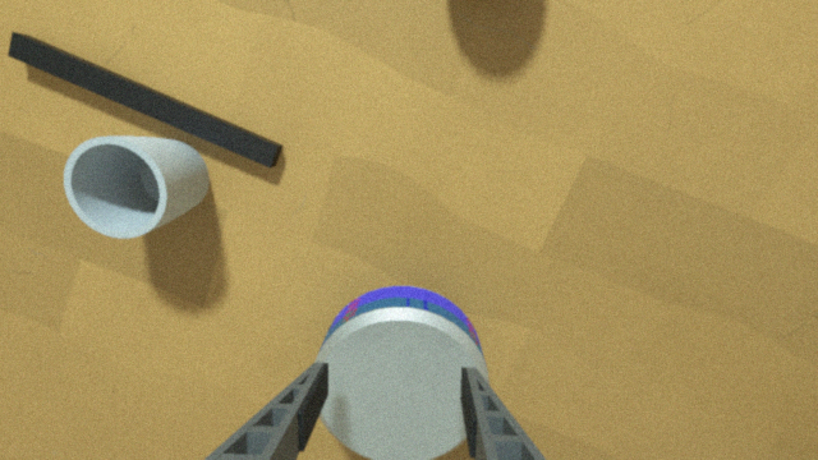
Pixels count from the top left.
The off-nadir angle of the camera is 14 degrees.
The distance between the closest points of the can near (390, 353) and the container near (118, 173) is 8.7 cm.
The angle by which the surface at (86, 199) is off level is 89 degrees.
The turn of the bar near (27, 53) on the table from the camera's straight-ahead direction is 71 degrees.
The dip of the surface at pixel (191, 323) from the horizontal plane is 0 degrees.
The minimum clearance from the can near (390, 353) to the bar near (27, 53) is 7.7 cm.
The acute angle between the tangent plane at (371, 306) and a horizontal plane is 89 degrees.
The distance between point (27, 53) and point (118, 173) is 6.5 cm.
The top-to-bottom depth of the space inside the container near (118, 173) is 4.0 cm.
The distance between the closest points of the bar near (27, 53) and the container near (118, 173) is 0.6 cm.
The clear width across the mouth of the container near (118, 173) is 3.5 cm.
